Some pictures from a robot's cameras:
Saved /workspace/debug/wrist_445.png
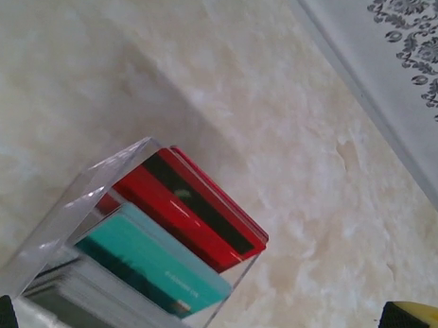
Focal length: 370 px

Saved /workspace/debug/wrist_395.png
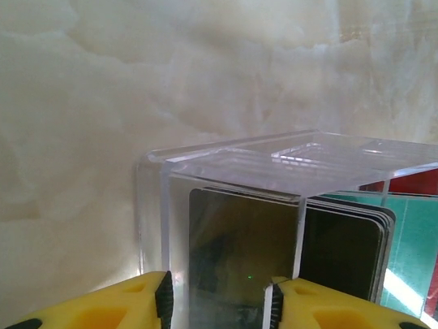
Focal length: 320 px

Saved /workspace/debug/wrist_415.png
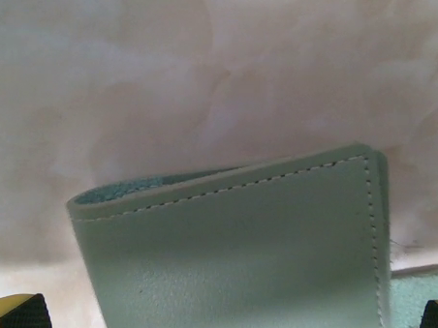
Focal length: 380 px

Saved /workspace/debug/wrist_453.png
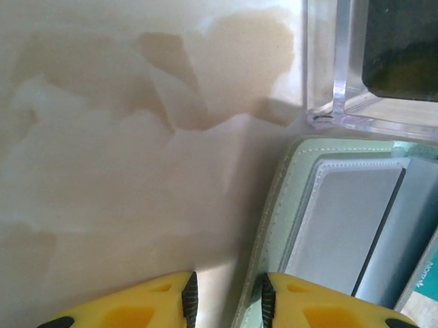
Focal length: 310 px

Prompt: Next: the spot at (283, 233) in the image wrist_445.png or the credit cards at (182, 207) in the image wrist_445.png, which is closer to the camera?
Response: credit cards at (182, 207) in the image wrist_445.png

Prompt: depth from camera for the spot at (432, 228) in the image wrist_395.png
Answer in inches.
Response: 4.3

